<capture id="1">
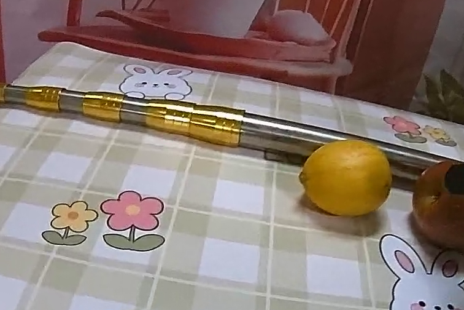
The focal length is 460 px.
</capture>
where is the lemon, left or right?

right

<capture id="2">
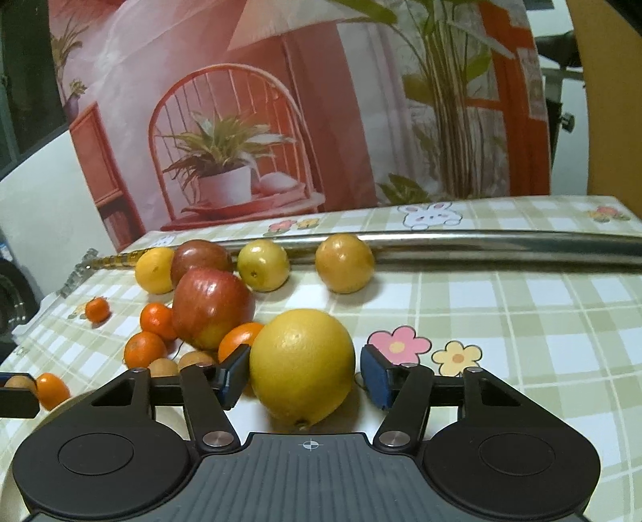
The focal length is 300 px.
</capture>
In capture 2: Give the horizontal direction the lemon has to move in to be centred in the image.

right

